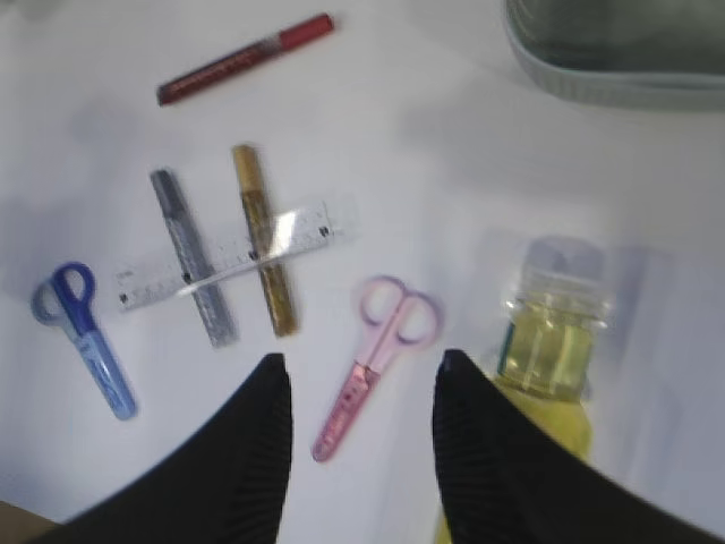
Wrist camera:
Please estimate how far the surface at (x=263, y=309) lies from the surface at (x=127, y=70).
0.201 m
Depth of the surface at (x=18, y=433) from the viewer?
0.422 m
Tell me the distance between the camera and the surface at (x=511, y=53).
0.319 m
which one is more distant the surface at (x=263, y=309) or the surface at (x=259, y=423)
The surface at (x=263, y=309)
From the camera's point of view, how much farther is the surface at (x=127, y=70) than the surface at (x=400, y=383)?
0.066 m
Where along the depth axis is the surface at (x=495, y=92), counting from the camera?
0.321 m
